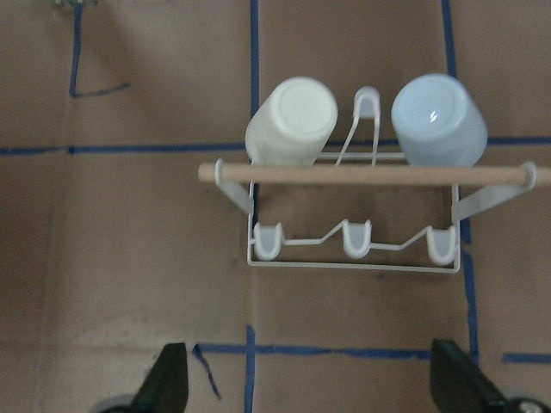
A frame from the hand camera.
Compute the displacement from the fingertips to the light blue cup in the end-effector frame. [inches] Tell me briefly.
Estimate: 4.7 inches right, 4.3 inches up and 6.8 inches forward.
